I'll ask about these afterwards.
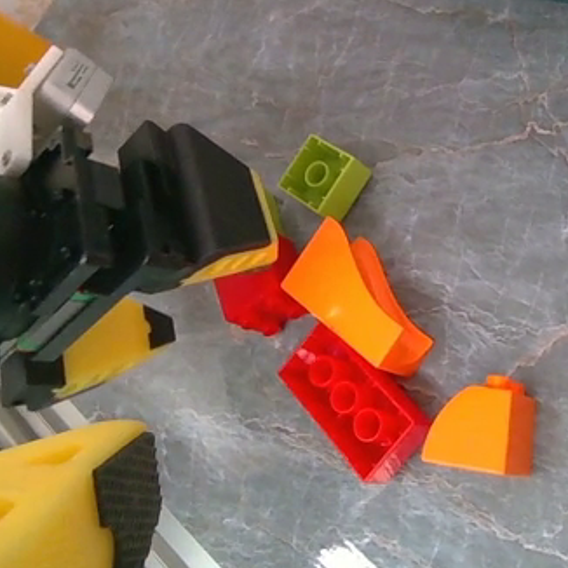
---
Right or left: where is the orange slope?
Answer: Right.
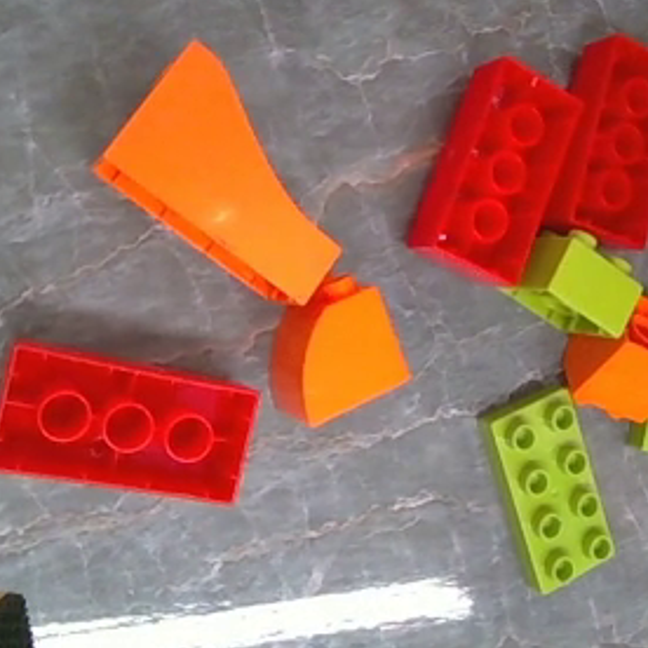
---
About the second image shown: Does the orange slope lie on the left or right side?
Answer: Left.
